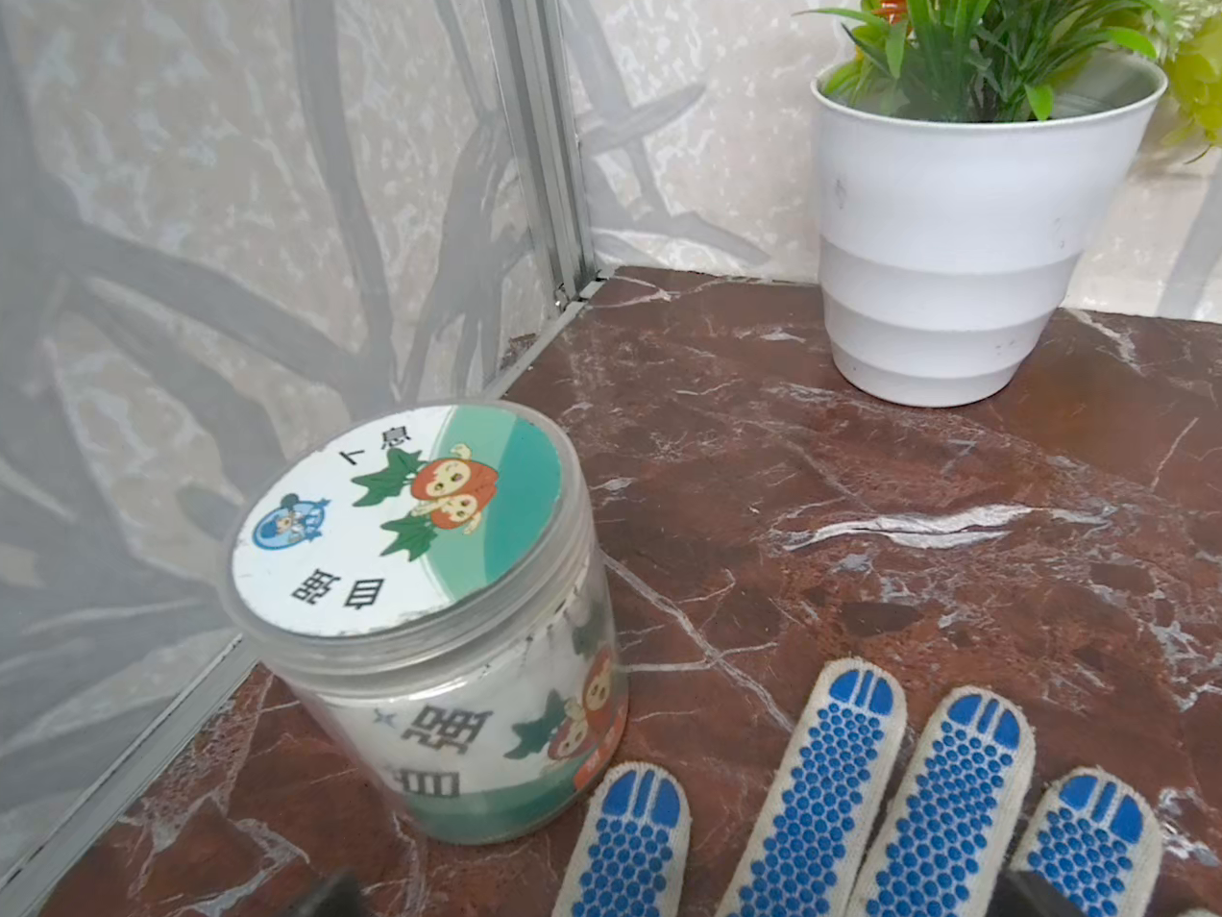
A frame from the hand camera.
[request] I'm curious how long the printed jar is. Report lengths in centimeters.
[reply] roughly 11.1 centimetres
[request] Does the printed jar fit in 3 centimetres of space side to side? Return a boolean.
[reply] false
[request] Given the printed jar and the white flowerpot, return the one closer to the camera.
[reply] the printed jar
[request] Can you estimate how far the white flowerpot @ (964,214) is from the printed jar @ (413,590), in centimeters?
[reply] roughly 22.2 centimetres
